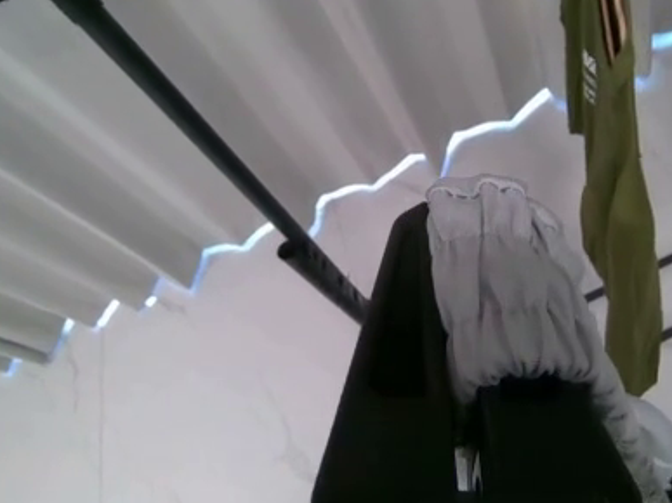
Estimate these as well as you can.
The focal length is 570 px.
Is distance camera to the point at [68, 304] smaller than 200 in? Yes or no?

Yes

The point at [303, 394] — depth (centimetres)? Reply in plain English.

The estimated depth of the point at [303, 394] from the camera is 137.5 cm.

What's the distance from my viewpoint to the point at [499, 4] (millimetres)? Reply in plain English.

Relative to the camera, the point at [499, 4] sits at a depth of 1186 mm.

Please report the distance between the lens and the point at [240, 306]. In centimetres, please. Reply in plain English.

From where the picture was taken, the point at [240, 306] is about 157.6 cm away.

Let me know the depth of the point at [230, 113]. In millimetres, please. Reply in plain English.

The camera sees the point at [230, 113] at a depth of 1284 mm.

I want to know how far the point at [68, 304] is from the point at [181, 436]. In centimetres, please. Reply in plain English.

The estimated distance from the point at [181, 436] to the point at [68, 304] is 52.4 cm.

